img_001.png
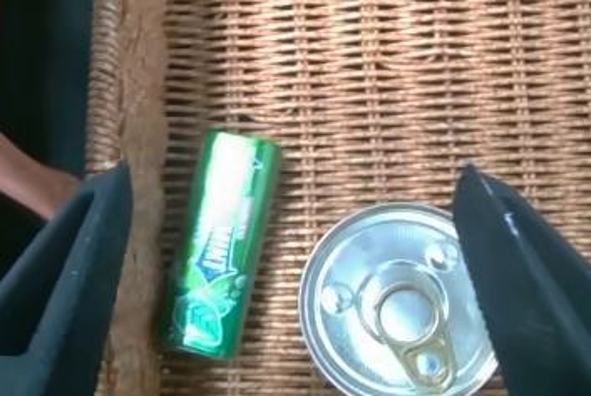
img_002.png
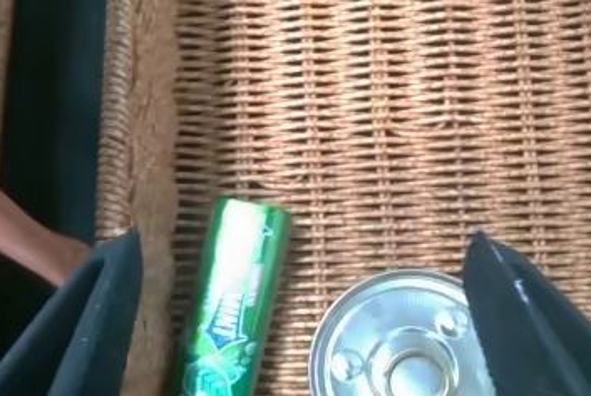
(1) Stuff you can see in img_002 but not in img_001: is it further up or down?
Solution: Up
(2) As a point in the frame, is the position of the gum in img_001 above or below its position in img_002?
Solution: Above
